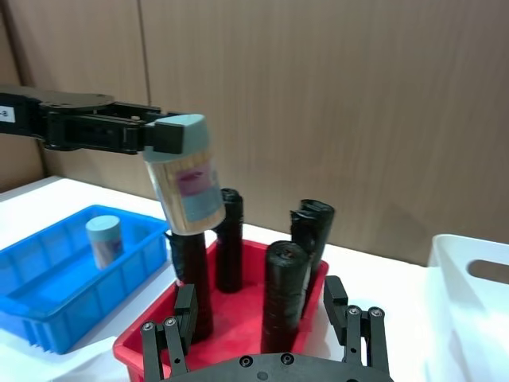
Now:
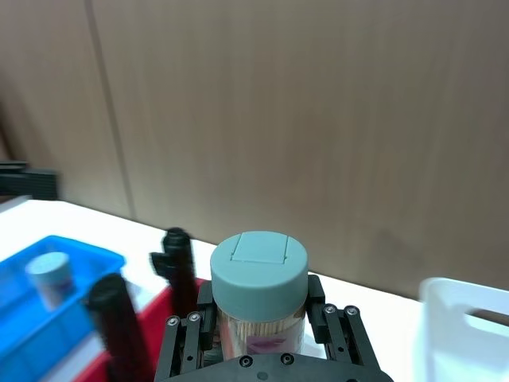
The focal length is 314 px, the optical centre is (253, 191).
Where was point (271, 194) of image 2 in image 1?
[296, 173]
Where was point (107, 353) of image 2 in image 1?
[181, 283]
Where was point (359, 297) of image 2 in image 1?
[371, 263]
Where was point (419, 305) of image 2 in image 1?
[423, 270]
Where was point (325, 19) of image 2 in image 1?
[356, 22]
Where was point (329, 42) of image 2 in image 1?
[358, 41]
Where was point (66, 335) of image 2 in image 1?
[124, 283]
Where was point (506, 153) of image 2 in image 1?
[499, 136]
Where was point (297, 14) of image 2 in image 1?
[332, 17]
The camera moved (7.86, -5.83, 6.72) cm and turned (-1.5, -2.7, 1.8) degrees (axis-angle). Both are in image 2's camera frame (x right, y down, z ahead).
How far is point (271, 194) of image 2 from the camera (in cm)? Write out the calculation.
Match in image 1: (296, 173)
Lens distortion: small
Corrected for the turn = (296, 173) rotated by (1.5, 2.7, -1.8) degrees = (311, 163)
Shift in x = 311 - 271 = 40 px
Pixels from centre = 311 - 253 = 58 px
Depth = (focal length * move right - pixels from centre * move ahead) / shift = (314 * 7.86 - 58 * 6.72) / 40 = (2468.04 - 389.76) / 40 = 2078.28 / 40 = 52.0 cm
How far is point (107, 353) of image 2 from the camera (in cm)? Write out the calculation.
Match in image 1: (181, 283)
Lens distortion: small
Corrected for the turn = (181, 283) rotated by (1.5, 2.7, -1.8) degrees = (200, 275)
Shift in x = 200 - 107 = 93 px
Pixels from centre = 200 - 253 = -53 px
Depth = (focal length * move right - pixels from centre * move ahead) / shift = (314 * 7.86 - (-53) * 6.72) / 93 = (2468.04 - (-356.16)) / 93 = 2824.2 / 93 = 30.4 cm
